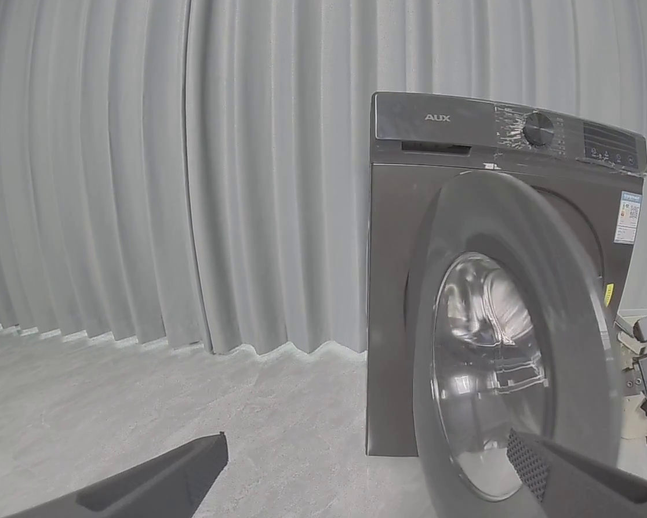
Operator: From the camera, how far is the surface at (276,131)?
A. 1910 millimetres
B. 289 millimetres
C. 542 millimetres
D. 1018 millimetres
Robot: D
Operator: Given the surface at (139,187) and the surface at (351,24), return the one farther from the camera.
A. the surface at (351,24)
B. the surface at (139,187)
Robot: B
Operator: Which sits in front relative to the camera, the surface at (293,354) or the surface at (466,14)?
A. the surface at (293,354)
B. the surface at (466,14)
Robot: B
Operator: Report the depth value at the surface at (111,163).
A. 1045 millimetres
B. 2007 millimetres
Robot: A
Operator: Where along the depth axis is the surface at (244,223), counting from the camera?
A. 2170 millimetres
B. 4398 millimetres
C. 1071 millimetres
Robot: C
